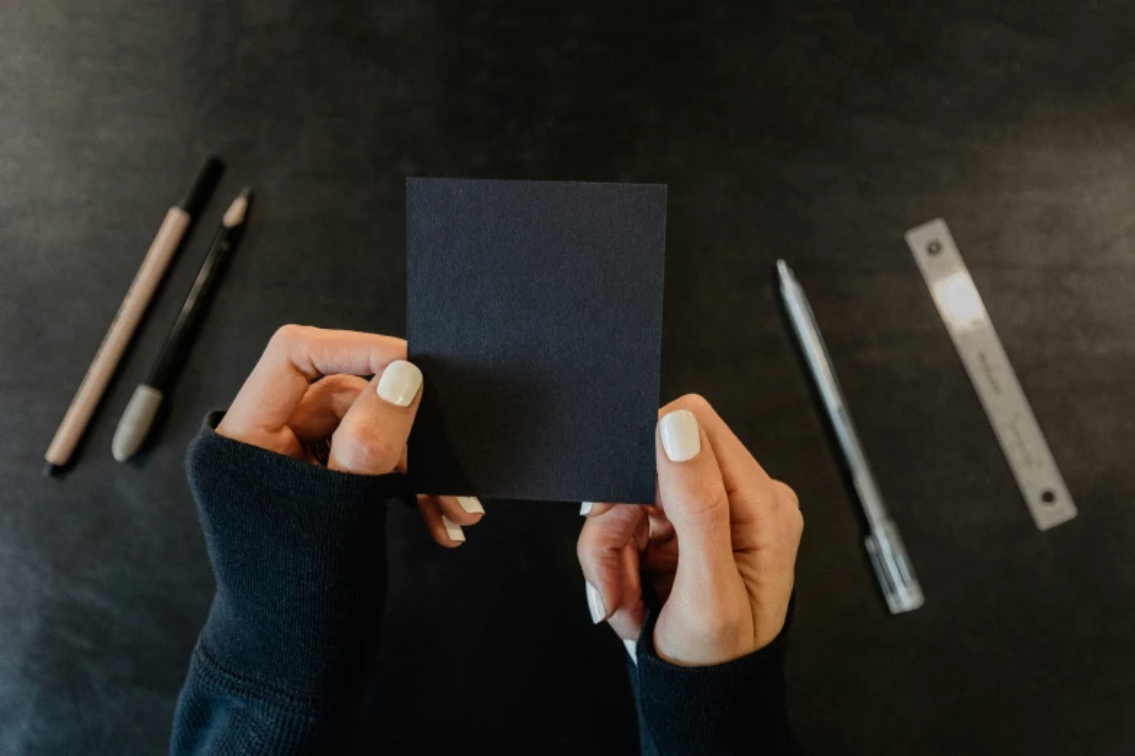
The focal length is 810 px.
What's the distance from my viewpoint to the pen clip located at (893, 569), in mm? 324 mm
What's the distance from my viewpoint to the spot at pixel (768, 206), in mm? 342 mm
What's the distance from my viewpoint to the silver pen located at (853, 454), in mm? 327 mm
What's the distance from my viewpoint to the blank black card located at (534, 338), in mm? 243 mm
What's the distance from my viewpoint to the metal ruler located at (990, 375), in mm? 336 mm
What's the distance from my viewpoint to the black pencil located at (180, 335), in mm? 334 mm
